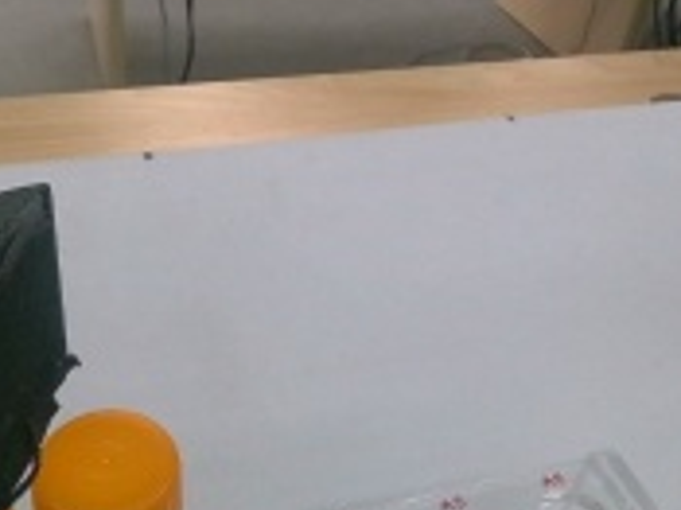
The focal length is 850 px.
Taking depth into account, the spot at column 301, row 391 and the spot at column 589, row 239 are 6.5 in apart.
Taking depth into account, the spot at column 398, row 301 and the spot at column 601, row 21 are 68.4 in apart.
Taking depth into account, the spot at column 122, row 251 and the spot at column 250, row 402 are 3.7 in apart.
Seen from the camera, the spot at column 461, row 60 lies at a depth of 82.9 in.
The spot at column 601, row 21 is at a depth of 74.5 in.
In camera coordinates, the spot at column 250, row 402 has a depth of 11.4 in.
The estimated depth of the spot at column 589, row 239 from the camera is 15.3 in.
